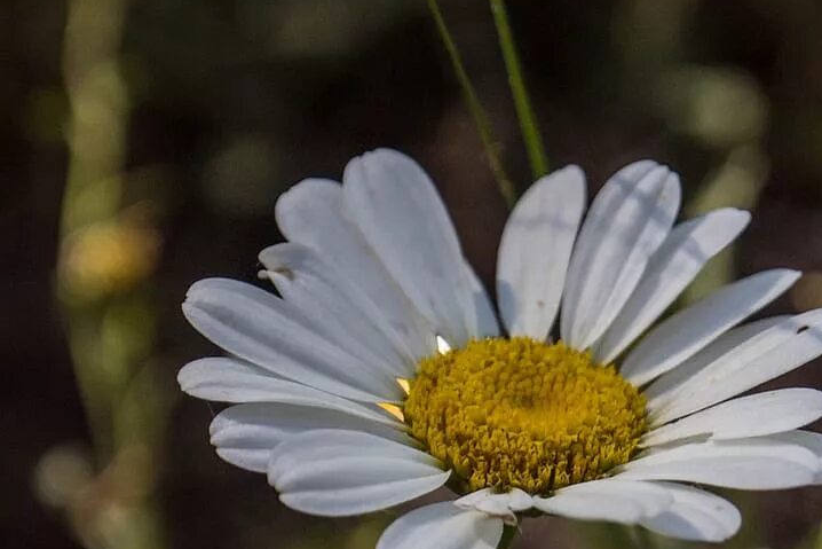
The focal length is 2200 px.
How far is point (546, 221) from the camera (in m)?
0.167
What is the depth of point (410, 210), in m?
0.167
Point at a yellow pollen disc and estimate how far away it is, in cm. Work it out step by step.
Pixel: (524, 414)
Edge pixels: (402, 402), (643, 425)
Apparent size = sqrt((643 - 402)^2 + (425 - 402)^2) = 242 px
Real size: about 1.7 cm
Depth = focal length * real size / apparent size = 2200 * 1.7 / 242 = 15.5 cm
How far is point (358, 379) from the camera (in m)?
0.158
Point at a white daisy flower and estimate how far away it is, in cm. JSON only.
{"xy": [507, 377], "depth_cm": 15.9}
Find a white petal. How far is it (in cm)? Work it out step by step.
Pixel: (265, 389)
Edge pixels: (178, 373), (389, 416)
Apparent size = sqrt((389 - 178)^2 + (416 - 373)^2) = 215 px
Real size: about 1.4 cm
Depth = focal length * real size / apparent size = 2200 * 1.4 / 215 = 14.3 cm
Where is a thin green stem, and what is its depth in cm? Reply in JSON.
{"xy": [505, 28], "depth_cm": 15.8}
